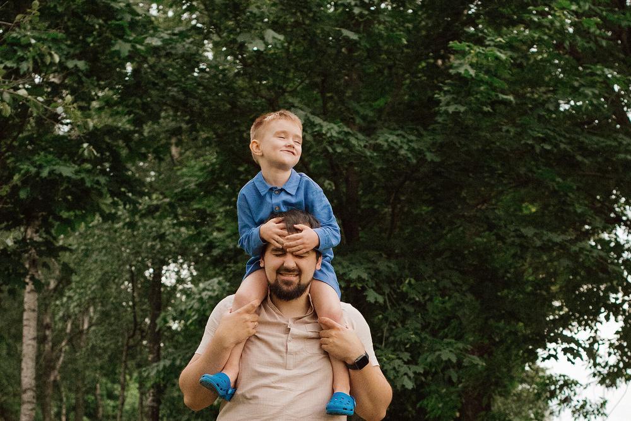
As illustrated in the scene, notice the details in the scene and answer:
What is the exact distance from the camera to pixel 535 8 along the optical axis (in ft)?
29.1

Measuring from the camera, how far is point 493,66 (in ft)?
26.9

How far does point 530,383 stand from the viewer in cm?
1398

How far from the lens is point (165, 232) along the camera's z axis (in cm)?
1244

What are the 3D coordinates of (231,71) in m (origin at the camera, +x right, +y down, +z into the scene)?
(-1.18, -1.96, 9.64)

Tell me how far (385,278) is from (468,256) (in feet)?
6.04

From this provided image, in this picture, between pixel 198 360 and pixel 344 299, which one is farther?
pixel 344 299

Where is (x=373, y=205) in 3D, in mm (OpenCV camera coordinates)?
(934, -86, 10961)

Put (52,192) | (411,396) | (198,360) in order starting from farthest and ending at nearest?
(411,396)
(52,192)
(198,360)

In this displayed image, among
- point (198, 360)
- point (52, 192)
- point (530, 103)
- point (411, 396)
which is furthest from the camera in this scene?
point (411, 396)

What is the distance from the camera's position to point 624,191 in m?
9.82

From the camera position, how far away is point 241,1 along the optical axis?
8.46 meters

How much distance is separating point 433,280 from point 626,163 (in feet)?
10.2

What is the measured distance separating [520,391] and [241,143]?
891cm

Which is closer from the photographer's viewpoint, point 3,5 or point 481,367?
point 3,5

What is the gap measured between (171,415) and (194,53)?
32.7 feet

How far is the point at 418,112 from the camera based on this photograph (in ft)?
34.0

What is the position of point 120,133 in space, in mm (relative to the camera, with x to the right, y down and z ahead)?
(-2625, -1034, 9234)

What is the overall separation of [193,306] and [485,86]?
5.24m

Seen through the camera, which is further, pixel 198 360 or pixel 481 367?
pixel 481 367

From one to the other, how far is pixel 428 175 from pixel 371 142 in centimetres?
135

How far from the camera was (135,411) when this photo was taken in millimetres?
35906

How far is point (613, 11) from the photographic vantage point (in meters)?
10.1
